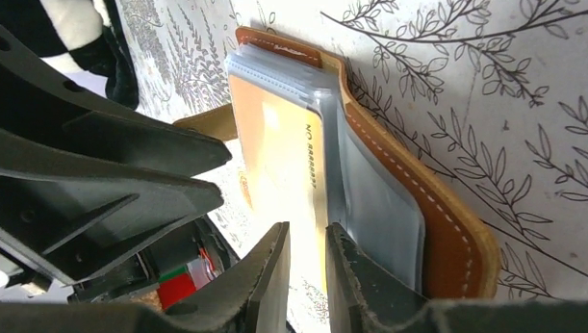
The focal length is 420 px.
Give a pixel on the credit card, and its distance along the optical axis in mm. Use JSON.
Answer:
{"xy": [281, 149], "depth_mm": 147}

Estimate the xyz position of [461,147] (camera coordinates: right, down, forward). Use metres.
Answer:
(0.043, -0.005, 0.105)

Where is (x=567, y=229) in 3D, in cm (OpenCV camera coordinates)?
(5.9, 1.4, 8.6)

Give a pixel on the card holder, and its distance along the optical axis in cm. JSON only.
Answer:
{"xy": [436, 202], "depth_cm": 9.6}

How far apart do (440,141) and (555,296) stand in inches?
1.84

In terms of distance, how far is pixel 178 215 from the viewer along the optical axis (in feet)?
0.622

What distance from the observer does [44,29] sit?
1.491ft

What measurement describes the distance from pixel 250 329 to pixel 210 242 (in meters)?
0.421

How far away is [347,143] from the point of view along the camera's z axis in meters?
0.121

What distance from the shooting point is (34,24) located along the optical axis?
44.7 centimetres

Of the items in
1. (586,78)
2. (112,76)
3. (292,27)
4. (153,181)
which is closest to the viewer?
(586,78)

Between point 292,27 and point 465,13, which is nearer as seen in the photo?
point 465,13

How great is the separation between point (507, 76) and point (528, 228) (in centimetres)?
3.6

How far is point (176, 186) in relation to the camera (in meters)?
0.179

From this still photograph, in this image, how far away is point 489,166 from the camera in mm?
99

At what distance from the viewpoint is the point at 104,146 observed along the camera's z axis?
206mm

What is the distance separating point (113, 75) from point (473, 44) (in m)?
0.541

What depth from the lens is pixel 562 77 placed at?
0.250 feet

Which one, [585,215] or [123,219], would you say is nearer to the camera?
[585,215]
